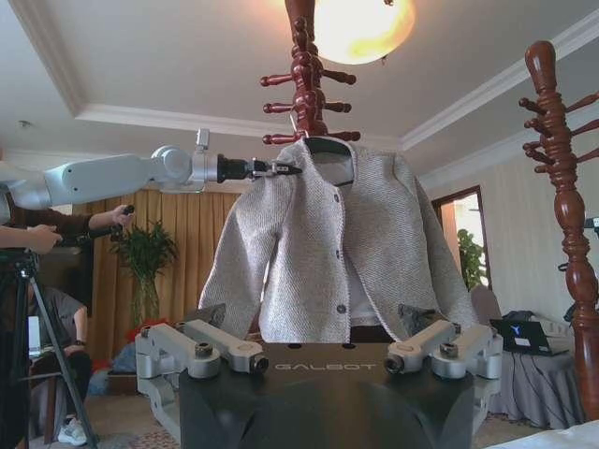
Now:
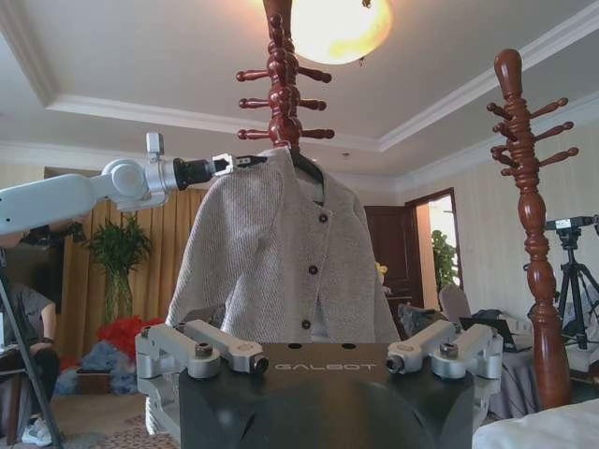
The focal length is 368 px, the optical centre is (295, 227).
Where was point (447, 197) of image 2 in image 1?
[473, 195]
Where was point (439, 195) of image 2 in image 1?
[464, 193]
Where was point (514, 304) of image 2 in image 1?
[547, 305]
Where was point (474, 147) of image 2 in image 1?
[502, 143]
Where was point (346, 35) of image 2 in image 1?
[368, 34]
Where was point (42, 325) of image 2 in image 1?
[75, 328]
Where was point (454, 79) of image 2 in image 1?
[479, 74]
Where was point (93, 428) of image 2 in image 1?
[124, 429]
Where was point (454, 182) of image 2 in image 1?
[480, 180]
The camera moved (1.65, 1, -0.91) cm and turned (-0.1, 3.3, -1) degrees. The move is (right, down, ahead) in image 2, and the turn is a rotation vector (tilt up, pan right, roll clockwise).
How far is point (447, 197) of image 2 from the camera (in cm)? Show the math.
In image 1: (473, 195)
Lens distortion: small
Without the rotation = (473, 195) rotated by (0.1, -3.3, 1) degrees = (448, 198)
Parallax in x = 448 - 447 = 1 px, too small to triangulate
Estimated depth: about 488.7 cm
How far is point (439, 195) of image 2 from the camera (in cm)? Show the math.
In image 1: (464, 193)
Lens distortion: small
Without the rotation = (464, 193) rotated by (0.1, -3.3, 1) degrees = (440, 196)
Parallax in x = 440 - 439 = 1 px, too small to triangulate
Estimated depth: about 494.9 cm
